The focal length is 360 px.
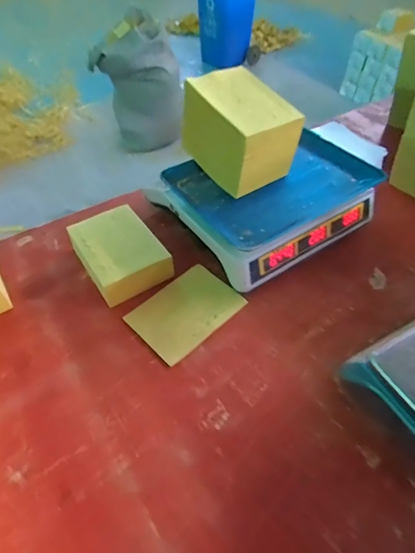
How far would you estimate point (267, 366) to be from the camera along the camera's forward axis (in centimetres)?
50.8

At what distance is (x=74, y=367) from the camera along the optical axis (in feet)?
1.682

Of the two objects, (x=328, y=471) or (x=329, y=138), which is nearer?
(x=328, y=471)

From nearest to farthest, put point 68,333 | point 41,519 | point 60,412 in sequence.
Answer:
point 41,519
point 60,412
point 68,333

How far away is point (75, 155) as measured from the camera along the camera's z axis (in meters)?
2.332

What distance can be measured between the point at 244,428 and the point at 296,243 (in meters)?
0.290

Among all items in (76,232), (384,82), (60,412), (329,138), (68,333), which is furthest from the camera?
(384,82)

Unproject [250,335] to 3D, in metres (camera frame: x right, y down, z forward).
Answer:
(0.064, 0.088, 0.539)

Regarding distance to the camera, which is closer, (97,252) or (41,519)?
(41,519)

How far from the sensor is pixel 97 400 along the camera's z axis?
0.483m

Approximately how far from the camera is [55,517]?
39.7 cm

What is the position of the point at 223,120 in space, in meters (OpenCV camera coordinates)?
(0.023, -0.230, 0.535)

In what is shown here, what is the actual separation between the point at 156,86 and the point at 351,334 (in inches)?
76.10

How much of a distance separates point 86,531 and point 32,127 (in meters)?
2.595

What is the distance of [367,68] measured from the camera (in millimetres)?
2348

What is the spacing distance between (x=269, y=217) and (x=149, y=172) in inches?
73.41

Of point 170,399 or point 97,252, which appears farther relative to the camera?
point 97,252

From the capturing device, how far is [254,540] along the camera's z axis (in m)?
0.382

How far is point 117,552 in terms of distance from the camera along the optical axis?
1.242 feet

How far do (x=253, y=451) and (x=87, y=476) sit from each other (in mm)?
194

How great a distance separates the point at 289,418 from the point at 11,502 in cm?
33.1

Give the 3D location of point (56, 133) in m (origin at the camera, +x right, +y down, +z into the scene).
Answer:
(-0.991, -0.937, 2.389)

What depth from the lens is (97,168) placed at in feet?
7.674
